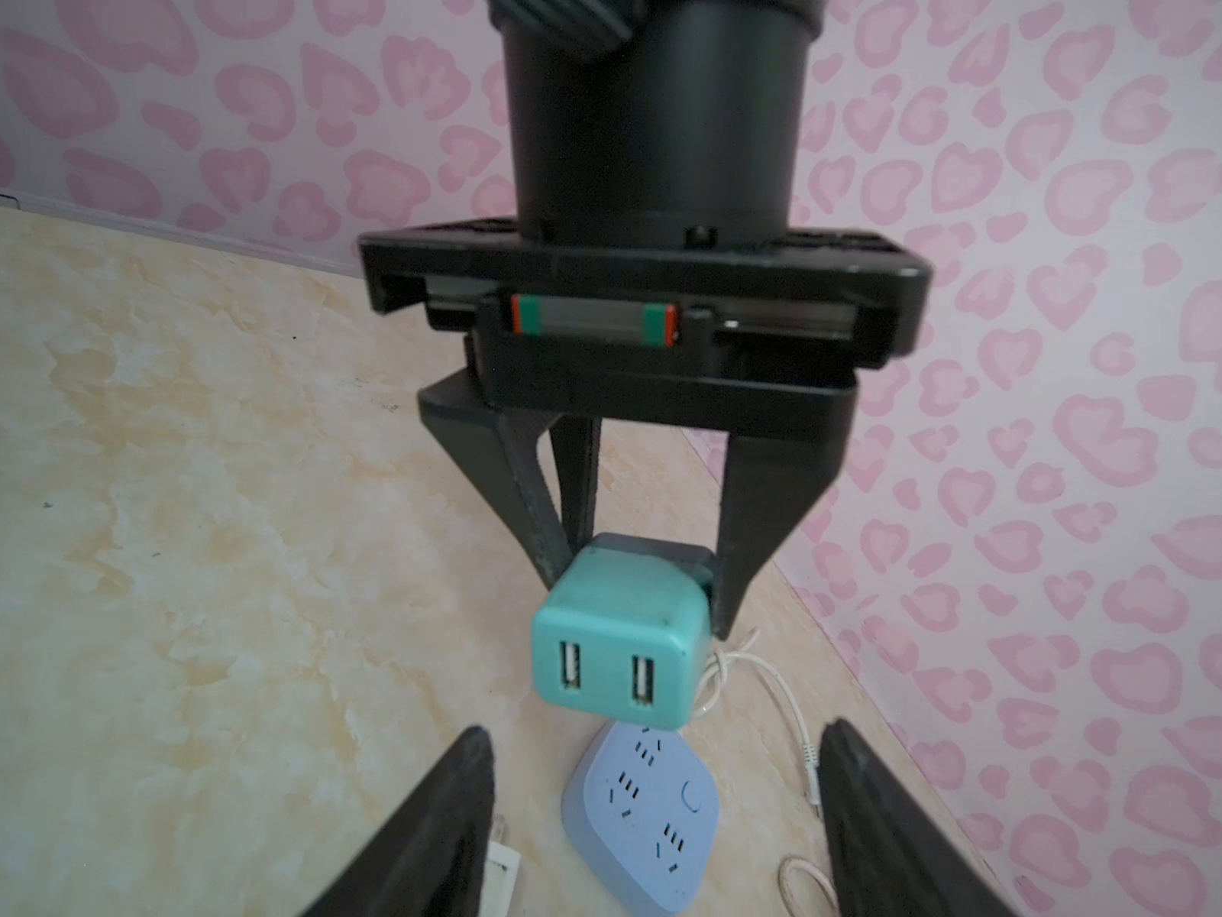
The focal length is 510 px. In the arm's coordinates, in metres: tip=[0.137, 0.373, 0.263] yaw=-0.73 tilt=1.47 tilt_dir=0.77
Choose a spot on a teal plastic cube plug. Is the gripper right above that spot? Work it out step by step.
Teal plastic cube plug: pixel (614, 643)
Spot straight below the gripper: below the picture
Error right in the picture: about -0.004 m
Error up in the picture: about 0.029 m
Picture right, in the arm's axes = (cos(yaw), sin(yaw)) = (cos(-0.73), sin(-0.73)) = (0.745, -0.667)
Picture up, in the arm's axes = (-sin(yaw), cos(yaw)) = (0.667, 0.745)
Move = error right * picture right + error up * picture up = -0.004 * (0.745, -0.667) + 0.029 * (0.667, 0.745) = (0.016, 0.024) m
Goal = tip + move = (0.137, 0.373) + (0.016, 0.024) = (0.153, 0.397) m
Distance to move = sqrt(0.016^2 + 0.024^2) = 0.029 m
Lined up (within 0.02 m)? 0.029 >= 0.02, so no
